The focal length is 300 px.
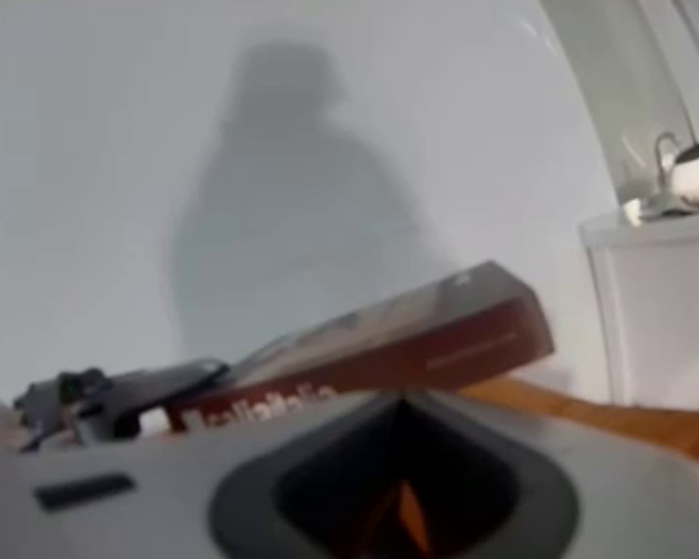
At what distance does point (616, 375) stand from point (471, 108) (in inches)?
39.74

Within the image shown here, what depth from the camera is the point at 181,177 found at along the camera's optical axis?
0.66 metres

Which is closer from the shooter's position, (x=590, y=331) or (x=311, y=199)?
(x=311, y=199)

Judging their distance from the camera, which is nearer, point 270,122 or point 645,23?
point 270,122

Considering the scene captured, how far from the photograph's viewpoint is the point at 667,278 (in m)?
0.55

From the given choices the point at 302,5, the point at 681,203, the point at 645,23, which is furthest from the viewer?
the point at 645,23

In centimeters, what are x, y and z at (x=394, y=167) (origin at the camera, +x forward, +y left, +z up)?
(71.1, -10.6, 27.7)

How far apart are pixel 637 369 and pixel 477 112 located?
0.97 metres

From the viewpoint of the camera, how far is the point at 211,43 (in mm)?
648

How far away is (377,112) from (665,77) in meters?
2.27

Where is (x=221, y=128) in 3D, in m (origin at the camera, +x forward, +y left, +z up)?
(0.666, 0.316, 0.351)

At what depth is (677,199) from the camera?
0.49m

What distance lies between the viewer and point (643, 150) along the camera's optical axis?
1060 millimetres

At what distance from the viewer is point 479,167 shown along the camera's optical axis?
736 millimetres

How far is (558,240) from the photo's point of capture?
774 millimetres

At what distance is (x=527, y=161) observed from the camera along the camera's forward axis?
0.75 m

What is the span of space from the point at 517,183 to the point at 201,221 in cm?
83.1
